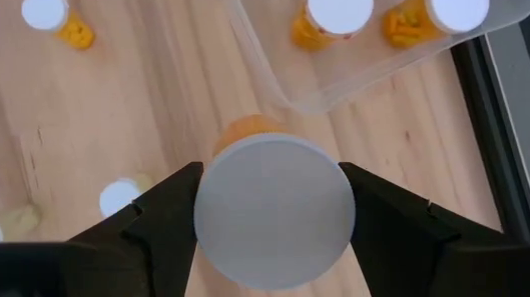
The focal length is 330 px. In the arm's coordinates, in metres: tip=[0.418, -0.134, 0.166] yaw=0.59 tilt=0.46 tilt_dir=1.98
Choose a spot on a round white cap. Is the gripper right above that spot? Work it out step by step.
Round white cap: at (276, 202)
Going straight down, the gripper lands at: (277, 173)
Error right in the image ≈ -0.004 m
Error up in the image ≈ -0.007 m
Image right, in the arm's axes = (cos(yaw), sin(yaw)) = (cos(0.59), sin(0.59)) = (0.831, 0.556)
Image up, in the arm's axes = (-sin(yaw), cos(yaw)) = (-0.556, 0.831)
Move = error right * image right + error up * image up = -0.004 * (0.831, 0.556) + (-0.007) * (-0.556, 0.831) = (0.001, -0.008) m
New position = tip + move = (0.418, -0.134) + (0.001, -0.008) = (0.419, -0.142) m
Length of the move = sqrt(0.001^2 + (-0.008)^2) = 0.008 m
Lined up (within 0.02 m)? 0.008 < 0.02, so yes
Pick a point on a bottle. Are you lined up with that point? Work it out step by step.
Bottle: at (444, 11)
Going straight down, the gripper lands at: (277, 173)
Error right in the image ≈ 0.133 m
Error up in the image ≈ 0.102 m
Image right, in the arm's axes = (cos(yaw), sin(yaw)) = (cos(0.59), sin(0.59)) = (0.831, 0.556)
Image up, in the arm's axes = (-sin(yaw), cos(yaw)) = (-0.556, 0.831)
Move = error right * image right + error up * image up = 0.133 * (0.831, 0.556) + 0.102 * (-0.556, 0.831) = (0.054, 0.159) m
New position = tip + move = (0.418, -0.134) + (0.054, 0.159) = (0.472, 0.025) m
Length of the move = sqrt(0.054^2 + 0.159^2) = 0.168 m
Lined up (within 0.02 m)? 0.168 >= 0.02, so no
